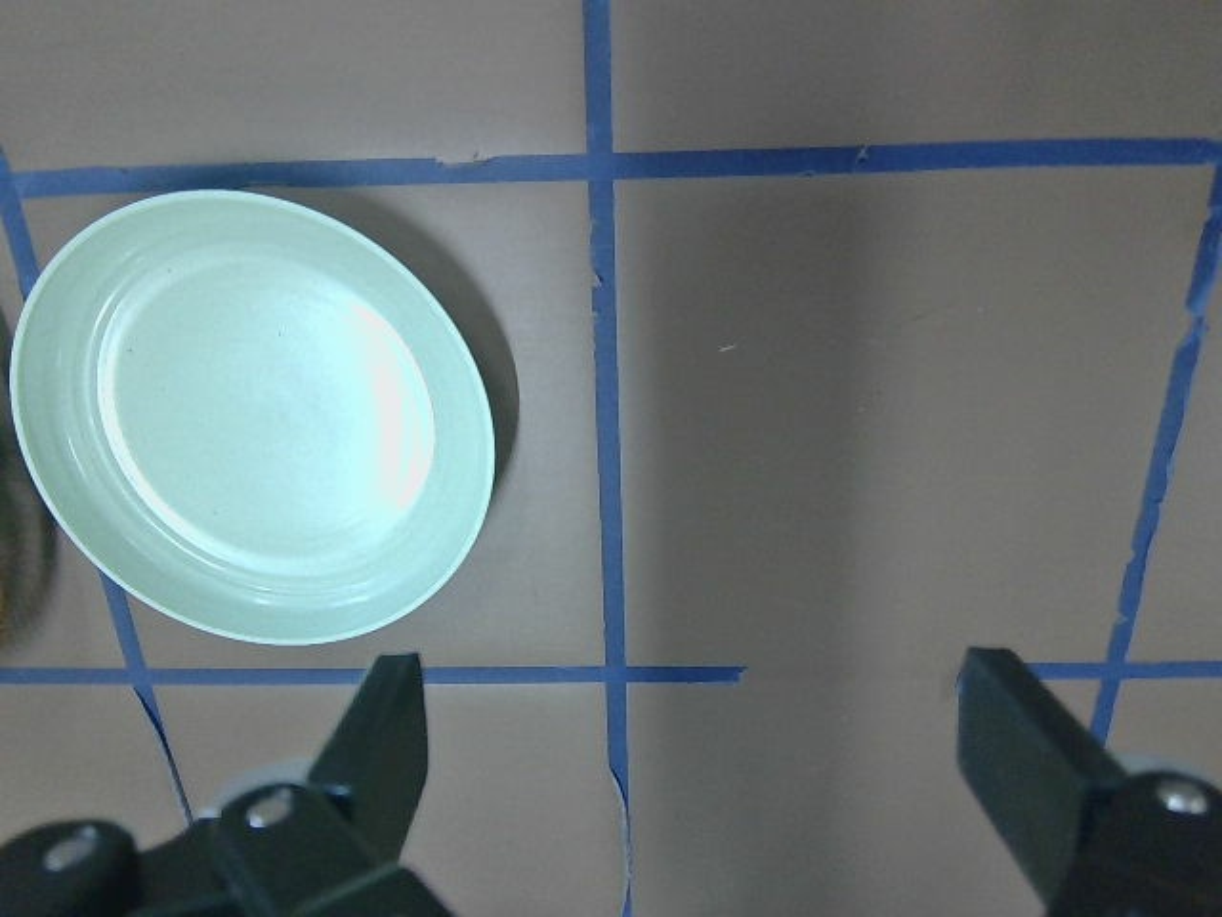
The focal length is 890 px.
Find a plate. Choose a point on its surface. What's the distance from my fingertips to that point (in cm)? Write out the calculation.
Where the fingertips would meet: pixel (689, 673), depth: about 15.9 cm
Plate: pixel (252, 415), depth: about 38.0 cm
Ahead = object depth - fingertip depth = 38.0 - 15.9 = 22.1 cm
Right of the fingertips: about -17.0 cm
Down from the fingertips: about -5.6 cm
Distance = sqrt(ahead^2 + right^2 + down^2) = sqrt(22.1^2 + (-17.0)^2 + (-5.6)^2) = 28.4 cm
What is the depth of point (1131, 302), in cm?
35.6
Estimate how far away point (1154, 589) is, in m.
0.41
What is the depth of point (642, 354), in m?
0.37
